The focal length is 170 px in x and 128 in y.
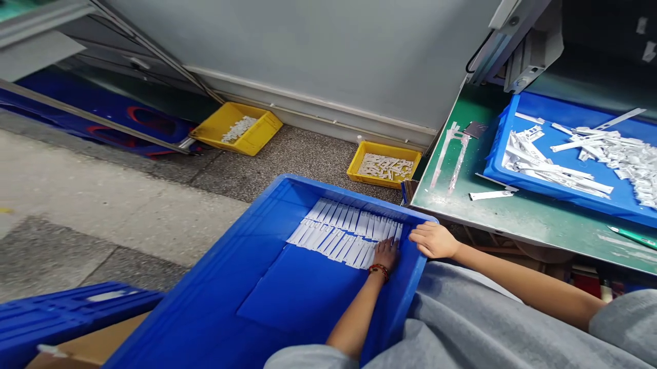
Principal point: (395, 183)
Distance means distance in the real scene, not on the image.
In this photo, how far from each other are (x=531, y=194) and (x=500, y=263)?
0.859ft

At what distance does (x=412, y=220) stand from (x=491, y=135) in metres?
0.45

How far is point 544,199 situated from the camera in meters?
0.42

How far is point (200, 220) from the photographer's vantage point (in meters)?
1.32

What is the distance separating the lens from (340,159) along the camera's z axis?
4.779 ft

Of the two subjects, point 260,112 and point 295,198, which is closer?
point 295,198

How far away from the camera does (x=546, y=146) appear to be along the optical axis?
49.1 cm

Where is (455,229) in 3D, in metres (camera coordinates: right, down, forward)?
(0.437, 0.447, 1.221)

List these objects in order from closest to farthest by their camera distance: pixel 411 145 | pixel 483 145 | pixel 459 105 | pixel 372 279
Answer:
pixel 372 279
pixel 483 145
pixel 459 105
pixel 411 145

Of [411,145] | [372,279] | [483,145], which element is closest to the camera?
[372,279]

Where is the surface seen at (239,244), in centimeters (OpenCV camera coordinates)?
(-35.6, 18.6, 38.1)

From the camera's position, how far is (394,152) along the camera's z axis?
1.40 metres

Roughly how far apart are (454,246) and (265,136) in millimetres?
1852

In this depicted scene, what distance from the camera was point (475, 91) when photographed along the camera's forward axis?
58.0cm

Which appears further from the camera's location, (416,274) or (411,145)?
(411,145)

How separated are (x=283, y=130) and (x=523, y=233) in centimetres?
194.3

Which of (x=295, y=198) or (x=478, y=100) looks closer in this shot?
(x=295, y=198)

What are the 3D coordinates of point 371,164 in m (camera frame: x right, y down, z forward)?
(-0.205, -0.212, 1.418)

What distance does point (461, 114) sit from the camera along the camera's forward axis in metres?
0.53

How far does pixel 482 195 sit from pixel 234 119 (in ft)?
7.27

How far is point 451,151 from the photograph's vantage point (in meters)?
0.46

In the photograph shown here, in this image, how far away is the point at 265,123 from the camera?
1.42 meters

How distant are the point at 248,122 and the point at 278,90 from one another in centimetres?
87.0
